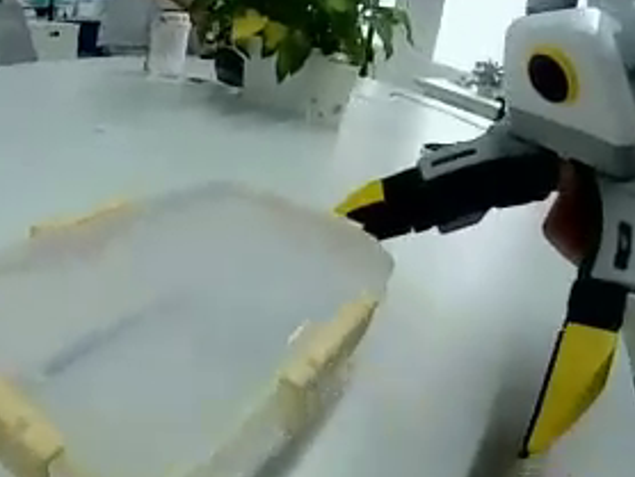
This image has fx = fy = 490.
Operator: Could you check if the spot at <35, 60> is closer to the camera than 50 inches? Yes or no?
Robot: no
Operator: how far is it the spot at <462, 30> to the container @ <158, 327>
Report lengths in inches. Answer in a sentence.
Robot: It's about 235.1 inches.
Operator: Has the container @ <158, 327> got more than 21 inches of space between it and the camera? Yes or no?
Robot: no
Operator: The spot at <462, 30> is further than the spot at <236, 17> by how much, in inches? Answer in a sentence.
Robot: That's about 181.9 inches.
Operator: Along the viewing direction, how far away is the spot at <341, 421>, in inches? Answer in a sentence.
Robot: I'd say 8.6 inches.
